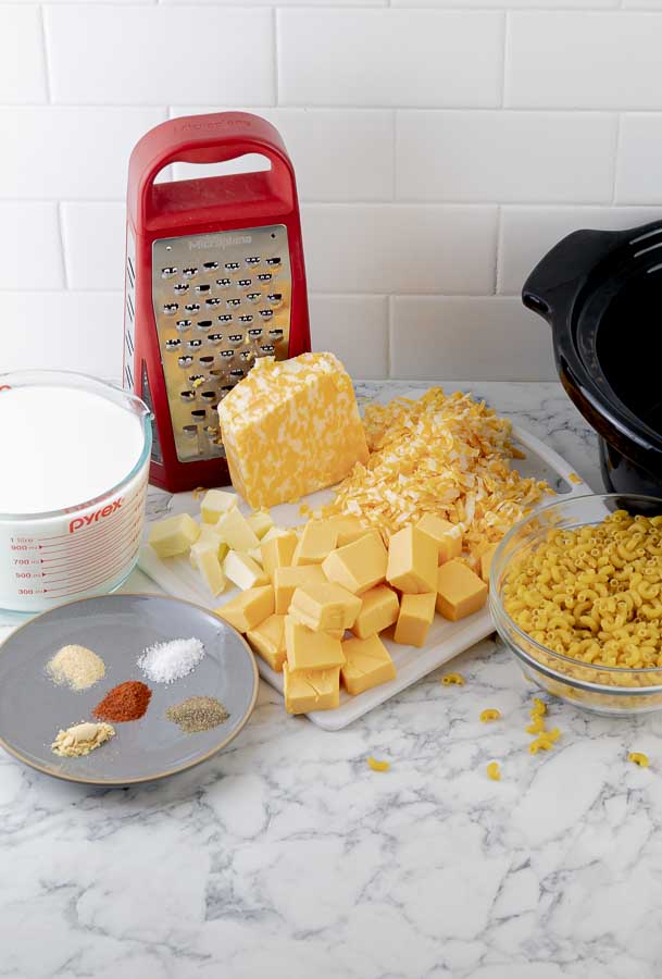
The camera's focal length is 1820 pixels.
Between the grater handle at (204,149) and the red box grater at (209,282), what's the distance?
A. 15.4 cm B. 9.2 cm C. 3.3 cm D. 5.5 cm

B. 9.2 cm

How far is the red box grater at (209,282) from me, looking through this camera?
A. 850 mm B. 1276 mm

B. 1276 mm

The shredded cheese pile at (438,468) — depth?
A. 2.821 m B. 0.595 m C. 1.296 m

C. 1.296 m

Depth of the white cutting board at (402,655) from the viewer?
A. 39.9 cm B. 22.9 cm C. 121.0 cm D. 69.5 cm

C. 121.0 cm

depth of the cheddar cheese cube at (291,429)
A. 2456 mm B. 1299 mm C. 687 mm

B. 1299 mm

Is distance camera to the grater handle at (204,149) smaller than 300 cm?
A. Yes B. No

A. Yes

